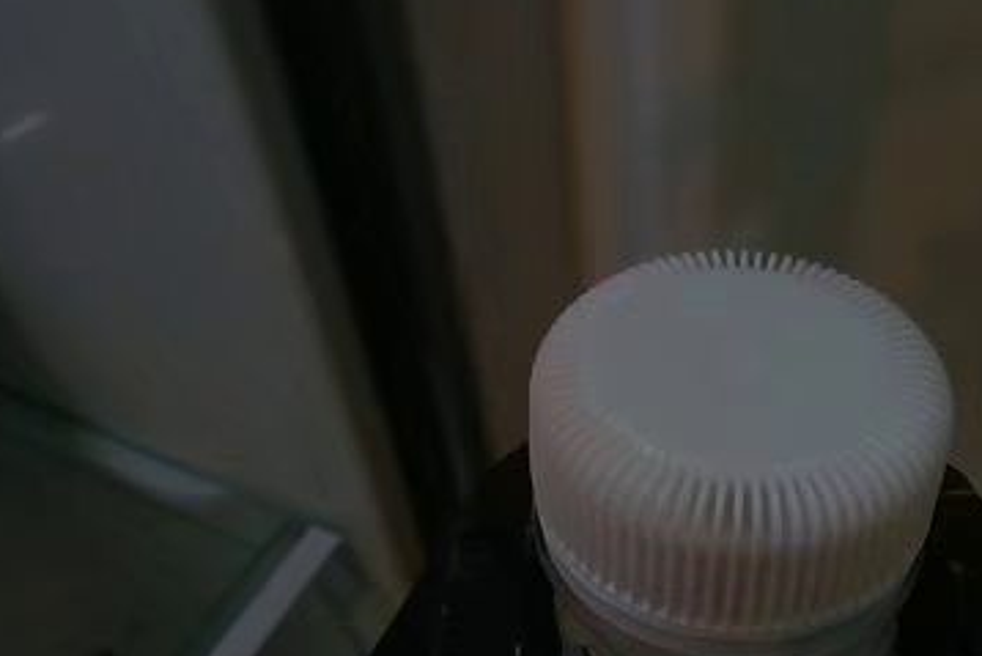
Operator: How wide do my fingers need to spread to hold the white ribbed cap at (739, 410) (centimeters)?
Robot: Approx. 2.7cm
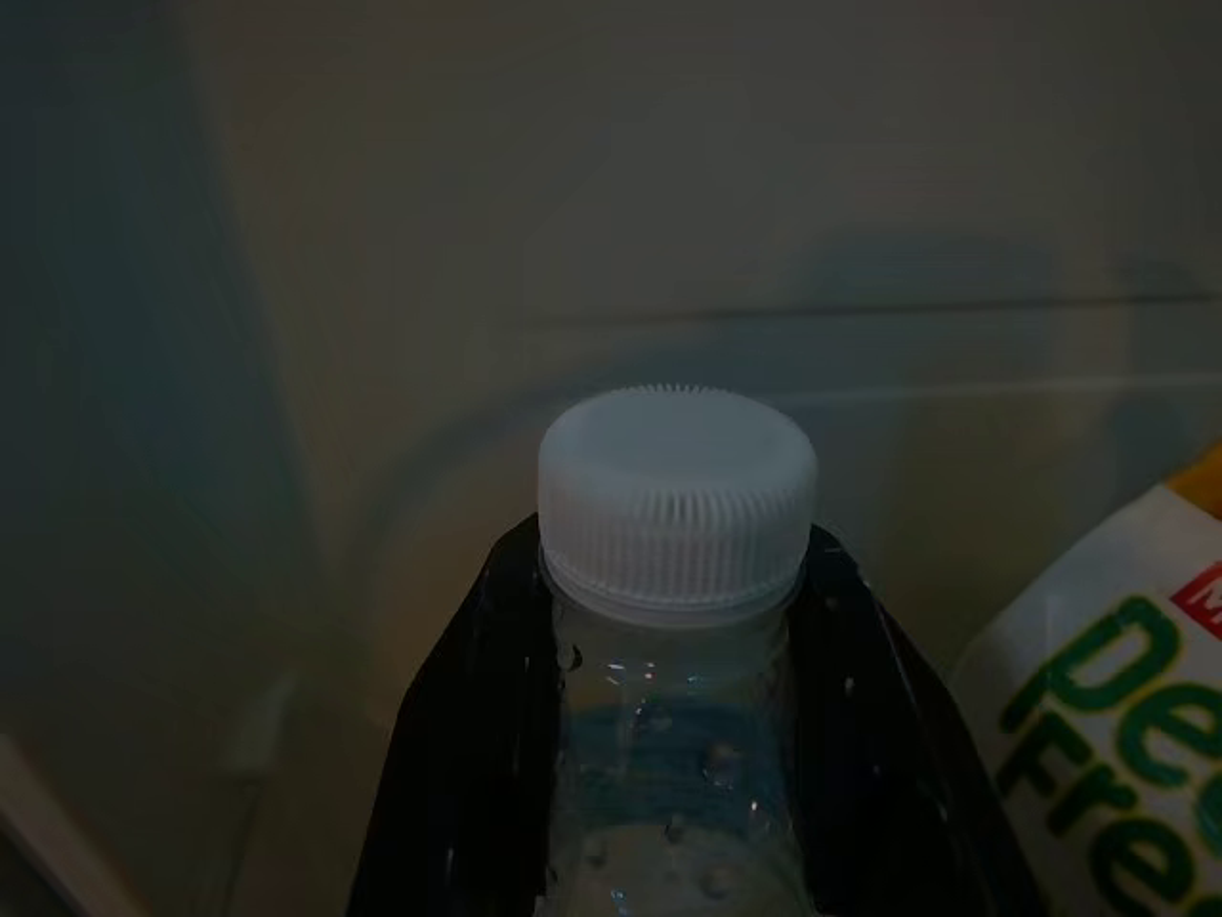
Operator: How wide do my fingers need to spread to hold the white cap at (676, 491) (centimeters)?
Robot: Approx. 2.6cm
